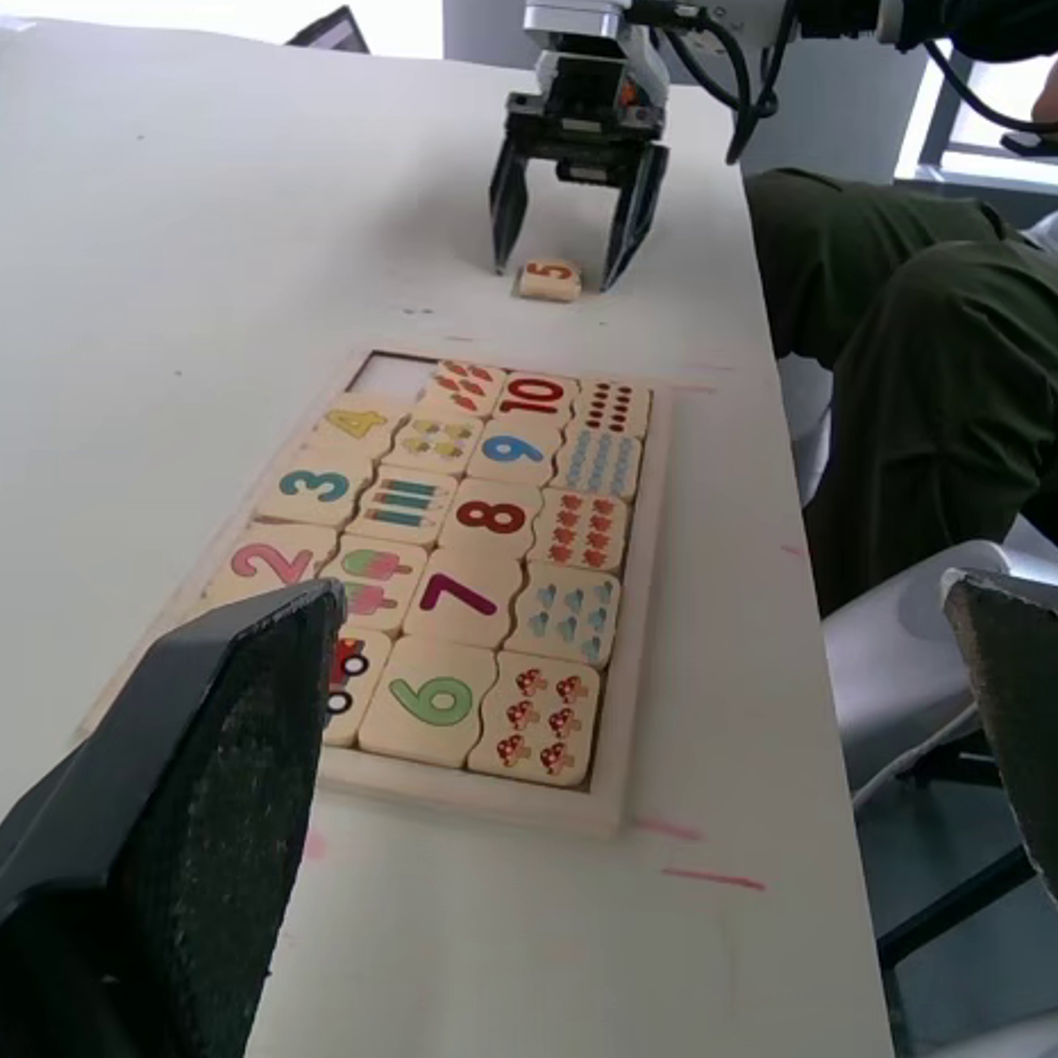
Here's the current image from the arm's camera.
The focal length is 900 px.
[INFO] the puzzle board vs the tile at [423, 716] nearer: tile
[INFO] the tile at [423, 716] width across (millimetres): 25
